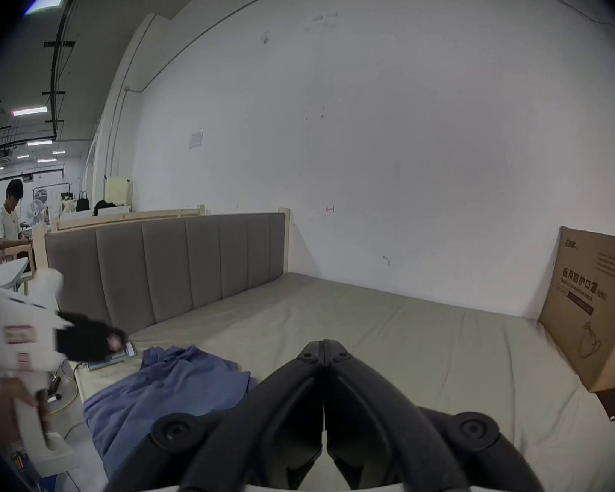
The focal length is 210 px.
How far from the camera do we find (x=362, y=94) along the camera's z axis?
37.37 inches

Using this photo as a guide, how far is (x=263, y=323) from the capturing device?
2.265ft

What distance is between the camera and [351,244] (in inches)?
43.44

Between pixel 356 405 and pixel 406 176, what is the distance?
1045 millimetres

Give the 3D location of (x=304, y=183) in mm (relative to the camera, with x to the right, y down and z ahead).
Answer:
(-21, -358, 1195)

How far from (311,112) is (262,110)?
404 millimetres

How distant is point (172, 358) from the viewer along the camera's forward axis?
42.7 cm

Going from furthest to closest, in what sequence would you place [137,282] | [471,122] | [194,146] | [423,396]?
[194,146], [471,122], [137,282], [423,396]

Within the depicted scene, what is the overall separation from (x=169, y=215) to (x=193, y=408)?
1410 mm

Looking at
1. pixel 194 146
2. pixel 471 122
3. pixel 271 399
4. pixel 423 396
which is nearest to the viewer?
pixel 271 399

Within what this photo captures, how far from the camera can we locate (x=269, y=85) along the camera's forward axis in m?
1.225

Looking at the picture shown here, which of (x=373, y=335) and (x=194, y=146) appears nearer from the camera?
(x=373, y=335)

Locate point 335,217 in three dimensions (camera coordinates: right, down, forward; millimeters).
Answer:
(147, -151, 1130)

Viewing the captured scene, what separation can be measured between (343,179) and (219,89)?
4.884 ft

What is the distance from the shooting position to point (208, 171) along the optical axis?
5.299 feet

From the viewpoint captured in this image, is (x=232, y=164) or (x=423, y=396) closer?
(x=423, y=396)

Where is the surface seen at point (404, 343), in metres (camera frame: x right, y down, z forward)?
(0.307, 0.309, 0.586)

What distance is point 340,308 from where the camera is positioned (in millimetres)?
833

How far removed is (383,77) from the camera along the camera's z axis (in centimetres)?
87.0

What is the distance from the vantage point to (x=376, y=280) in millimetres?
1057

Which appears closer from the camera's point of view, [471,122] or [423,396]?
[423,396]

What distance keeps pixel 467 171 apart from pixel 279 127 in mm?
1099

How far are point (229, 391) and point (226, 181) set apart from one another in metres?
1.465
